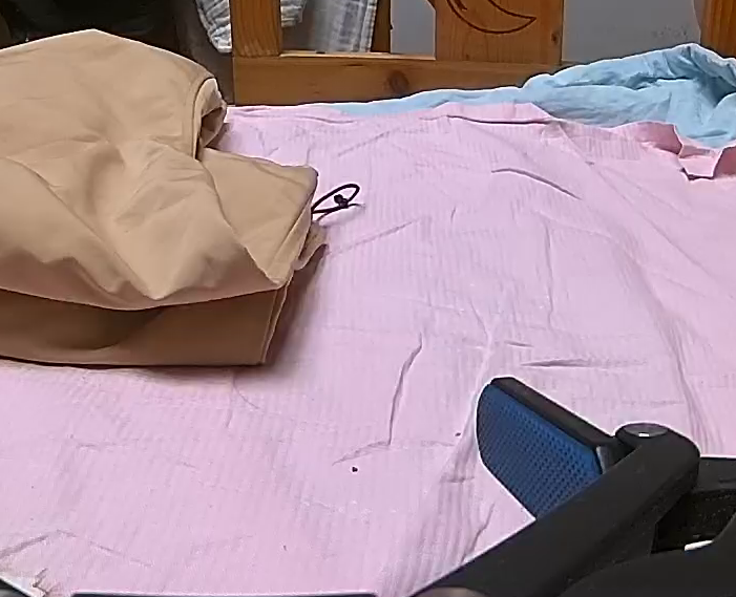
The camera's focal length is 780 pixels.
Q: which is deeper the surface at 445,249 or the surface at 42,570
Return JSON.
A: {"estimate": "surface at 445,249"}
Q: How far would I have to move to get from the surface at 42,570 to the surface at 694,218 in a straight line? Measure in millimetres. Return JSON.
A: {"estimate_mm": 453}
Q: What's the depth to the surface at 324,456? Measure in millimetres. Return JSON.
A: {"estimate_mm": 324}
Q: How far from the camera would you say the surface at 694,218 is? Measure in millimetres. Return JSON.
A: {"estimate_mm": 511}
